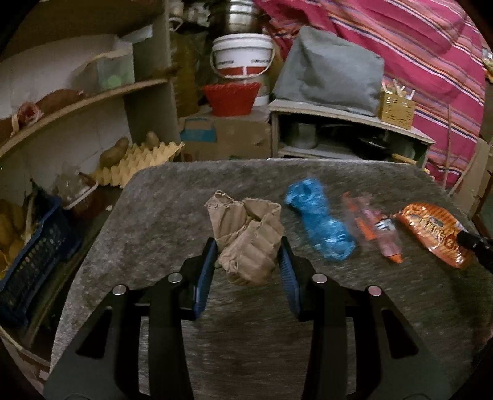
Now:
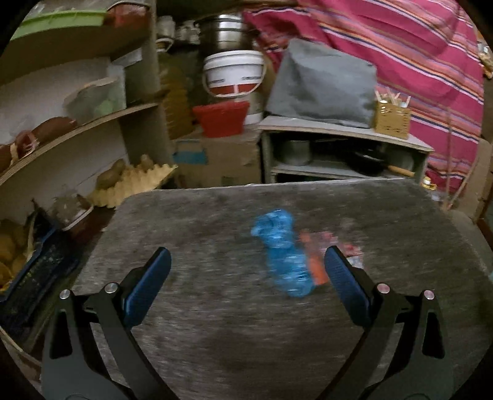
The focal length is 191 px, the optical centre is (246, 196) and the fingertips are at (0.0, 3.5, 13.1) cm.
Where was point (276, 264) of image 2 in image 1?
[315, 229]
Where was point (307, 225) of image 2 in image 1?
[332, 197]
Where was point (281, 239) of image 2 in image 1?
[317, 205]
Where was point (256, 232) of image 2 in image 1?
[290, 200]
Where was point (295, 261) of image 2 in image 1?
[333, 226]
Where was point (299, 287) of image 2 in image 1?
[339, 251]
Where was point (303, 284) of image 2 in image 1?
[345, 247]
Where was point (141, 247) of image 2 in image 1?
[163, 218]
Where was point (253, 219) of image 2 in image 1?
[283, 188]
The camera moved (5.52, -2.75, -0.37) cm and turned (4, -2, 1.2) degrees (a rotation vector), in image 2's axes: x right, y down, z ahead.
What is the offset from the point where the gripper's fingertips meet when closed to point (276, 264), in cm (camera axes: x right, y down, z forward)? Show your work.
Same point in image 1: (315, 229)
Lens distortion: small
With the camera's turn undone = (315, 229) rotated by (-4, 2, -1.2) degrees = (325, 242)
Disparity in x = 325 - 276 = 49 px
Pixels from centre = 325 - 246 = 79 px
Depth = (focal length × move right - pixels from centre × move ahead) / disparity = (191 × 5.52 - 79 × (-0.37)) / 49 = (1054.32 - (-29.23)) / 49 = 1083.55 / 49 = 22.1 cm
Right of the camera ≈ 3.7 cm
Down from the camera ≈ 8.3 cm
Offset = (right, down, depth) - fingertips = (3.7, 8.3, 22.1) - (0.0, 3.5, 13.1) = (3.7, 4.8, 9.0) cm
Is that point where the fingertips would close? no
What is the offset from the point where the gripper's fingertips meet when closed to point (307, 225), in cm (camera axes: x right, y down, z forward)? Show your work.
Same point in image 1: (332, 197)
Lens distortion: too large to triangulate
Estimated depth ≈ 28.6 cm
Right of the camera ≈ 9.6 cm
Down from the camera ≈ 4.5 cm
Offset = (right, down, depth) - fingertips = (9.6, 4.5, 28.6) - (0.0, 3.5, 13.1) = (9.6, 1.0, 15.5) cm
Is that point where the fingertips would close? no
